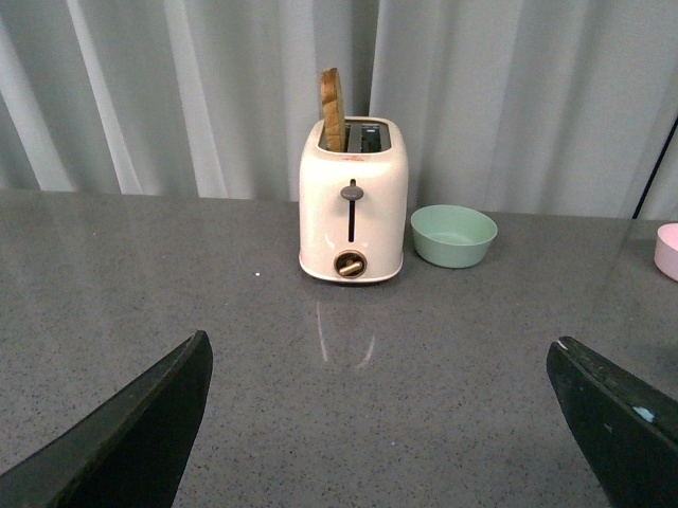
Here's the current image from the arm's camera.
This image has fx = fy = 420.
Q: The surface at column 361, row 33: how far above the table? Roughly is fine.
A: 280 mm
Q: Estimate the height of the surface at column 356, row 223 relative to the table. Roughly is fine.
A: 99 mm
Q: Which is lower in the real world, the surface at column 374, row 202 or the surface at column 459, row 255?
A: the surface at column 459, row 255
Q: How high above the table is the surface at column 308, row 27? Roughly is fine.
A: 287 mm
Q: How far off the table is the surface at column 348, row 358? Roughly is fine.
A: 0 mm
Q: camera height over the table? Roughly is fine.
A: 311 mm
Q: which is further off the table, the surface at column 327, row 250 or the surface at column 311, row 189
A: the surface at column 311, row 189
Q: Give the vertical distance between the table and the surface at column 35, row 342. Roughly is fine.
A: 0 mm
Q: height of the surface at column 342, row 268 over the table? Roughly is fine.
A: 40 mm
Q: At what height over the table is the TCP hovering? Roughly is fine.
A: 240 mm
